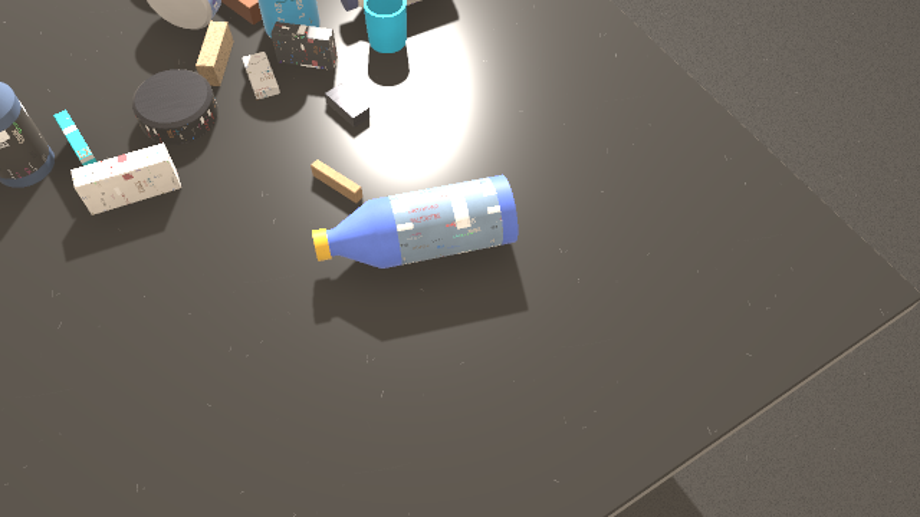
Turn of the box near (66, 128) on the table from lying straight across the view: 55 deg
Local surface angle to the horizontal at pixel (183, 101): 0 deg
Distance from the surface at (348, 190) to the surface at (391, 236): 106mm
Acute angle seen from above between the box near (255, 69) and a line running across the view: 68 deg
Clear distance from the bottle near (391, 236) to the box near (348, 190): 34mm
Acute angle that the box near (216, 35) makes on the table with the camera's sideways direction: 86 deg
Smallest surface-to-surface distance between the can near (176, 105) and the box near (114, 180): 34mm
